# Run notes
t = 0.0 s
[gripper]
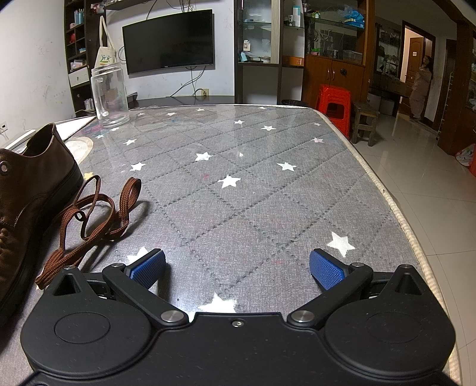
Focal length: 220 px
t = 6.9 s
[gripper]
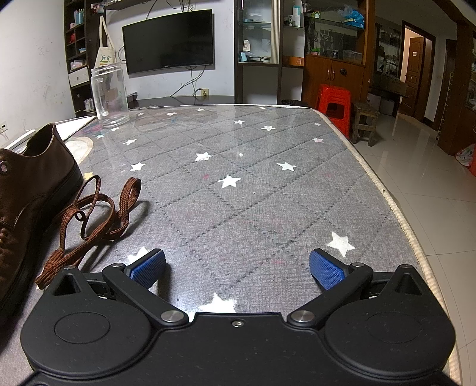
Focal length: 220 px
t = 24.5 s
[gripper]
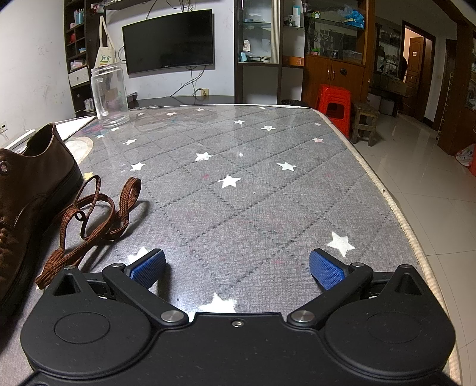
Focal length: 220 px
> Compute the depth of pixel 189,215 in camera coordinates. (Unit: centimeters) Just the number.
19
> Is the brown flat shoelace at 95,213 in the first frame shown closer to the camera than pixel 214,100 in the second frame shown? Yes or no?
yes
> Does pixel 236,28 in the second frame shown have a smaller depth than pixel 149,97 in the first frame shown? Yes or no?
yes
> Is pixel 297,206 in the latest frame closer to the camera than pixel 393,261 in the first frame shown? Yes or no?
no
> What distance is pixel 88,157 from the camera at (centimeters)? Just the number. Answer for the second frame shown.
29
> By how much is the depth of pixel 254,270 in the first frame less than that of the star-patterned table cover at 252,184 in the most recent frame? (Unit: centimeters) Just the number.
8
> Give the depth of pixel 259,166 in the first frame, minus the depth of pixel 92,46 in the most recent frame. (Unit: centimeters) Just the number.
-135
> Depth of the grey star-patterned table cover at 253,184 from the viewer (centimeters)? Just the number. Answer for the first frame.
23
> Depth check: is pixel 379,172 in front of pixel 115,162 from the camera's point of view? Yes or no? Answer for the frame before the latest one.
no
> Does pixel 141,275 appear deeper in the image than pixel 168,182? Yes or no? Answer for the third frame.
no
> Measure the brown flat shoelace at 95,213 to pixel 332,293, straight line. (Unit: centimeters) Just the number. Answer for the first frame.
21
